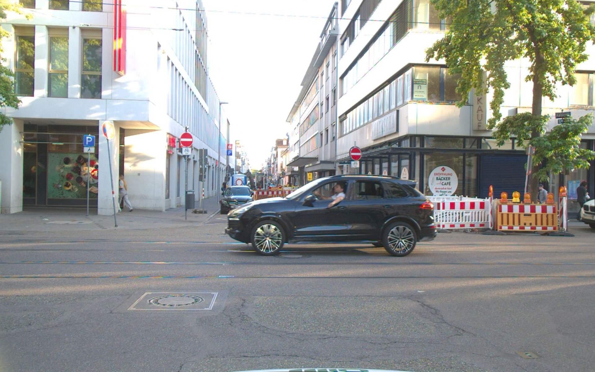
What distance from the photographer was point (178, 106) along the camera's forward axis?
28606 millimetres

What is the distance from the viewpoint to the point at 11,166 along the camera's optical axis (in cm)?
2060

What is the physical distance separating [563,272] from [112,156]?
57.6 feet

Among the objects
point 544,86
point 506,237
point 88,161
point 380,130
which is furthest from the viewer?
point 380,130

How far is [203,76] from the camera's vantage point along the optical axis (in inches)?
1673

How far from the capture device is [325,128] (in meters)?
49.8

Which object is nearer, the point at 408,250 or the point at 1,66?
the point at 408,250

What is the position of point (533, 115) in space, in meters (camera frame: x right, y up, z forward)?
(8.68, 2.42, 18.80)

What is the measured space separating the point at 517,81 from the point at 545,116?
5006mm

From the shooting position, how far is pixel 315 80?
57.9 metres

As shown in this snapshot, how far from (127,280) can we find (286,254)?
3763 millimetres

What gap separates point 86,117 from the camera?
20816mm

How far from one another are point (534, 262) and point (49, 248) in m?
10.4

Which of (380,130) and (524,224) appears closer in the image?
(524,224)

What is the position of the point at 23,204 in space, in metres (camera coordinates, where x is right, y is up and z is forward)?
(-11.96, -0.89, 21.47)

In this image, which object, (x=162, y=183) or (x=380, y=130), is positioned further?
(x=380, y=130)

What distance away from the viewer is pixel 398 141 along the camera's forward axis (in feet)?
76.3

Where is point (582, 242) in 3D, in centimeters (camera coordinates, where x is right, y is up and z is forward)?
(781, -159, 1394)

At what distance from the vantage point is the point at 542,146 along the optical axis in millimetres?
18120

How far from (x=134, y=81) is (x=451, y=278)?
55.1ft

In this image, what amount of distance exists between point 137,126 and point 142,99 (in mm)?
2477

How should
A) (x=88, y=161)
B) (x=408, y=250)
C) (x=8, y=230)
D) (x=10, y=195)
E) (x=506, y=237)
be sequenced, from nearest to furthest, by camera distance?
(x=408, y=250) → (x=506, y=237) → (x=8, y=230) → (x=10, y=195) → (x=88, y=161)

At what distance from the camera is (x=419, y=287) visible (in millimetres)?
7519
